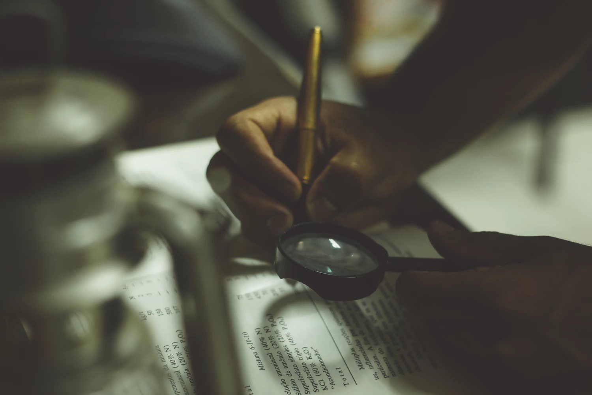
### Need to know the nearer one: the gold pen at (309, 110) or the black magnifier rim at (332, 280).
the black magnifier rim

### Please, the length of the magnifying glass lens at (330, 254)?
~5.6 cm

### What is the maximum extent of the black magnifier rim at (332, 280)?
~5.8 cm

